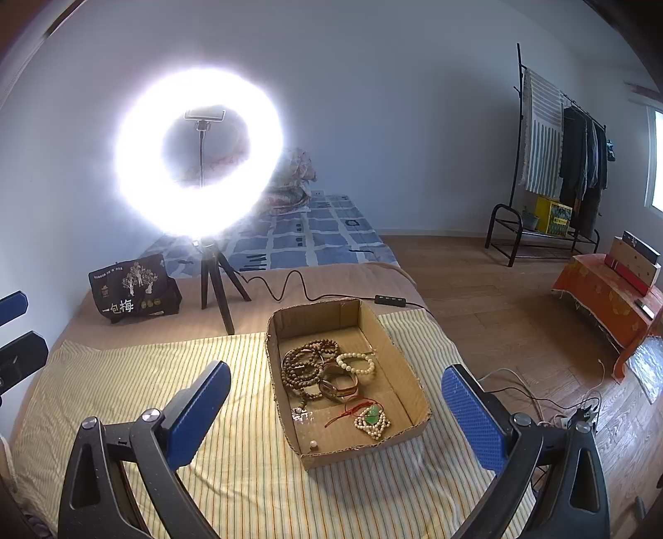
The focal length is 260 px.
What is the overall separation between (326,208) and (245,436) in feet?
3.967

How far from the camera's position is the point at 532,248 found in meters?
1.791

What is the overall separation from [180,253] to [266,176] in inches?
25.44

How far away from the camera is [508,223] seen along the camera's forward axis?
1.585 metres

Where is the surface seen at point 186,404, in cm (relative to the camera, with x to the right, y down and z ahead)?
(-5.1, 4.6, 7.0)

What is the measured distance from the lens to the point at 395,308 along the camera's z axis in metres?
0.538

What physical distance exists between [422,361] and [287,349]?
0.235 meters

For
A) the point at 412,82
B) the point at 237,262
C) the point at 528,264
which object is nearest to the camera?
the point at 237,262

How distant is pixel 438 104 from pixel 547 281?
146.1 centimetres

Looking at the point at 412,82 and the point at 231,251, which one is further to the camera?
the point at 412,82

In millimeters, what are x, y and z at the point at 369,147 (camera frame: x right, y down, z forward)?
(254, -833, 1592)

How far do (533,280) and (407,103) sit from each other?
1.468m

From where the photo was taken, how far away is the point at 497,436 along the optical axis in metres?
0.053

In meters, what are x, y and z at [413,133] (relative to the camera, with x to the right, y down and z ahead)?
(0.567, -0.966, 1.551)

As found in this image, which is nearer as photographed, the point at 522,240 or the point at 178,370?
the point at 178,370

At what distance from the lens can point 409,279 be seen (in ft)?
2.221

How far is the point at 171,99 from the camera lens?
0.922 ft

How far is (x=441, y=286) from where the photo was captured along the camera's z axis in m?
1.264

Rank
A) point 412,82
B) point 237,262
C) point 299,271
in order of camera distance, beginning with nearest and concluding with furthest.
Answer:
point 299,271, point 237,262, point 412,82

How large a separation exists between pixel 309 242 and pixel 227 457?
2.488ft

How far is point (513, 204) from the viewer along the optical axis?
165.0 centimetres

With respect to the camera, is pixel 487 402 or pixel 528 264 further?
pixel 528 264

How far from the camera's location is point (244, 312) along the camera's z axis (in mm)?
535
